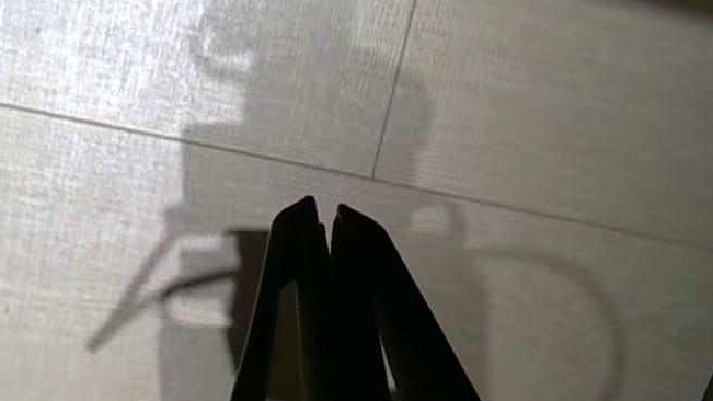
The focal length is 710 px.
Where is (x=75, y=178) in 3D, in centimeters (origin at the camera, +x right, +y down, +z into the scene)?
(-14.7, -1.2, 35.6)

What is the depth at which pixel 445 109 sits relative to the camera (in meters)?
0.396

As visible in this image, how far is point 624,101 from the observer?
0.419m

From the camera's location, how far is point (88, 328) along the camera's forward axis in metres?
0.371

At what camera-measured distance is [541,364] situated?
17.22 inches

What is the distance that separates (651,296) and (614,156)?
9.1 centimetres

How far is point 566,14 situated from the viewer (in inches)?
15.84

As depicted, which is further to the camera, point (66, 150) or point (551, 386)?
point (551, 386)

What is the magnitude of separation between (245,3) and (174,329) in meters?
0.177

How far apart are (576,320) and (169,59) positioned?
0.917 ft

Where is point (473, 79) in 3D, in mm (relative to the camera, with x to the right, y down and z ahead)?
(61, -64, 397)

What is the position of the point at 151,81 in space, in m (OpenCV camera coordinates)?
(-0.106, -0.061, 0.357)

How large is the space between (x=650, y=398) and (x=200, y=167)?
1.029ft

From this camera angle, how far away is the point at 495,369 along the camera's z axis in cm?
43.1

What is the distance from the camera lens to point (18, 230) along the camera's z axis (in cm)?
35.4

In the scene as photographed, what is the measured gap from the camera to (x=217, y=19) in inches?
14.17

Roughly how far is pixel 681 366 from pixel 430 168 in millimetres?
211

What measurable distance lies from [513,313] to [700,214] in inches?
4.93

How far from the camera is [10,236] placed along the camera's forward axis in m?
0.353

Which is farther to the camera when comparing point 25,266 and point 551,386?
point 551,386
